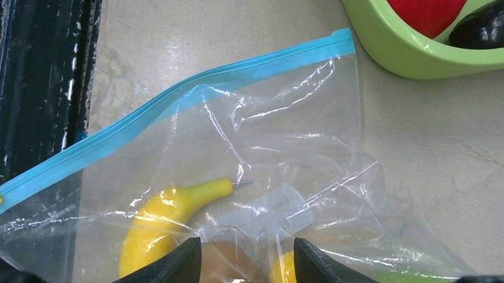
To guard the purple eggplant against a sideways collision with the yellow banana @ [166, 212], on which side of the purple eggplant should a bumper go, right or left?
(1) right
(2) left
(2)
If this image were projected onto a thin screen and watched from behind the screen, would the yellow banana appear to the right or left of the purple eggplant?
(1) right
(2) left
(1)
Suppose the red apple stays put and the gripper edges left from the camera's view. Does the gap between them shrink?
(1) yes
(2) no
(2)
To hide the red apple, which half of the photo should you cover, the left or right?
(1) left
(2) right
(2)
